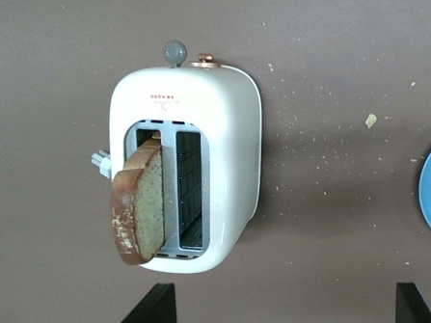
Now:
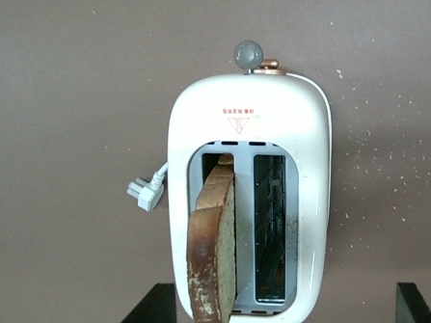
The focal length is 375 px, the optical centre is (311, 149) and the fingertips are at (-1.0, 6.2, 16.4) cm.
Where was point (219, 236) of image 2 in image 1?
[139, 190]
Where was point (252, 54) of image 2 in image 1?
[177, 51]
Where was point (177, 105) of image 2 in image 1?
[116, 90]
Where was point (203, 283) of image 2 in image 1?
[123, 224]
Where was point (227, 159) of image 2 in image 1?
[157, 134]
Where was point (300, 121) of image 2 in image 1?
[211, 107]
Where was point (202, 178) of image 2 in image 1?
[136, 148]
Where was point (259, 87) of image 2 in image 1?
[180, 78]
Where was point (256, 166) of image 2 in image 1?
[179, 140]
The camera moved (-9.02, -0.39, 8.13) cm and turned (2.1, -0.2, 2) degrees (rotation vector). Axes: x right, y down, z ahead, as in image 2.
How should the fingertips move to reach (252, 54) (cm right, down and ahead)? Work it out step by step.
Same point in image 1: (177, 51)
Lens distortion: small
With the camera's turn undone = (177, 51) rotated by (-2.1, 0.2, -2) degrees = (177, 70)
Shift in x = 177 - 252 = -75 px
Pixels from centre = 177 - 311 = -134 px
Depth = (focal length · move right - pixels from centre · move ahead) / shift = (375 · (-9.02) - (-134) · 8.13) / (-75) = (-3382.5 - (-1089.42)) / (-75) = -2293.08 / (-75) = 30.6 cm
Right of the camera = (x - centre x) · depth / focal length = (252 - 311) · 30.6 / 375 = -4.8 cm
Down from the camera = (y - centre y) · depth / focal length = (54 - 149) · 30.6 / 375 = -7.8 cm
From the fingertips = (right, down, depth) - fingertips = (-4.8, -7.8, 30.6) - (-1.0, 6.2, 16.4) = (-3.8, -14.0, 14.2) cm
Between the fingers? no
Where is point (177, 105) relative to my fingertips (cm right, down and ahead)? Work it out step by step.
Same point in image 1: (116, 90)
Lens distortion: small
With the camera's turn undone = (116, 90) rotated by (-2.1, 0.2, -2) degrees = (117, 111)
Shift in x = 117 - 177 = -60 px
Pixels from centre = 117 - 311 = -194 px
Depth = (focal length · move right - pixels from centre · move ahead) / shift = (375 · (-9.02) - (-194) · 8.13) / (-60) = (-3382.5 - (-1577.22)) / (-60) = -1805.28 / (-60) = 30.1 cm
Right of the camera = (x - centre x) · depth / focal length = (177 - 311) · 30.1 / 375 = -10.8 cm
Down from the camera = (y - centre y) · depth / focal length = (105 - 149) · 30.1 / 375 = -3.5 cm
From the fingertips = (right, down, depth) - fingertips = (-10.8, -3.5, 30.1) - (-1.0, 6.2, 16.4) = (-9.8, -9.7, 13.7) cm
Between the fingers? no
